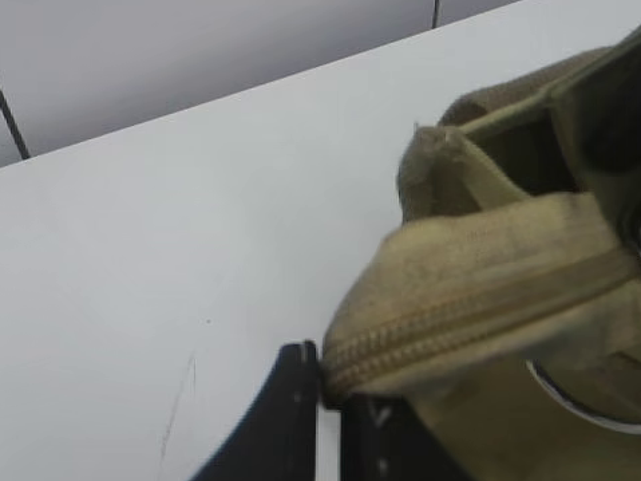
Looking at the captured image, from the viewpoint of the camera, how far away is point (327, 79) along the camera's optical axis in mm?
513

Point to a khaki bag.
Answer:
[477,302]

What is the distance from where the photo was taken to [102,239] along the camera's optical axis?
0.404m

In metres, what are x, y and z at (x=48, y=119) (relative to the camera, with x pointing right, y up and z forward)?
(-0.192, 0.085, 0.465)

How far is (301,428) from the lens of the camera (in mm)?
89

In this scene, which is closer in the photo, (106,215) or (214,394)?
(214,394)

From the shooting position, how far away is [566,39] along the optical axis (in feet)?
1.783

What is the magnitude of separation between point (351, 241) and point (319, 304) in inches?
1.99

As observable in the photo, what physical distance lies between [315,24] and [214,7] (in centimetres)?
9.3

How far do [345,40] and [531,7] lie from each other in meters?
0.170

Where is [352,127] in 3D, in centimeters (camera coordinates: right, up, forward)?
(2.3, 8.1, 47.3)

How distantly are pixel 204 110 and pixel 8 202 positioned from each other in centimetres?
15.0

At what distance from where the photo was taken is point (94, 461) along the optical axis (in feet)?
1.013

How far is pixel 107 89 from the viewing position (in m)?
0.474

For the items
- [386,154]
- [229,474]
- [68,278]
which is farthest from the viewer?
[386,154]

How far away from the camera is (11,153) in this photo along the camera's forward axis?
46.5cm

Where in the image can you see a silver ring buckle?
(597, 409)

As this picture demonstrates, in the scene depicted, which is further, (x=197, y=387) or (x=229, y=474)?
(x=197, y=387)

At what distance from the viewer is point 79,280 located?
38.2 cm
